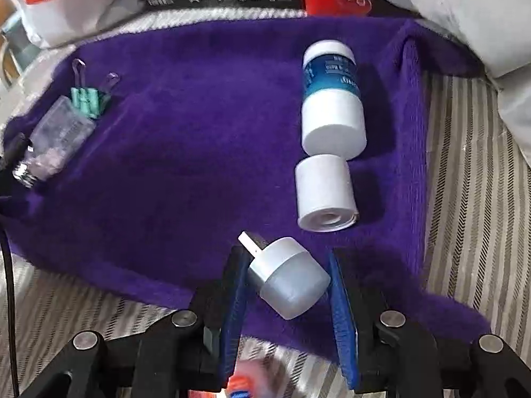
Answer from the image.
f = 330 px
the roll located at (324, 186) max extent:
0.040 m
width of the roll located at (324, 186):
0.027 m
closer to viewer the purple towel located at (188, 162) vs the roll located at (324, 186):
the roll
